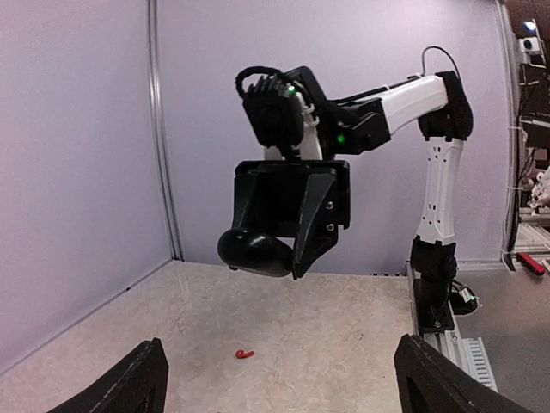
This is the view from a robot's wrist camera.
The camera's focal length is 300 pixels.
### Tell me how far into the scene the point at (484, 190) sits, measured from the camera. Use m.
0.657

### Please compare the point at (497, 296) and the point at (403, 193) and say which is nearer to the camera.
point at (497, 296)

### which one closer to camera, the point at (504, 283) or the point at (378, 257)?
point at (504, 283)

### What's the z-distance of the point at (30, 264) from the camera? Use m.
0.504

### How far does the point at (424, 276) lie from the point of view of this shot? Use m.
0.542

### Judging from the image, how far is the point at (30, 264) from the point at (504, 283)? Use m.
1.085

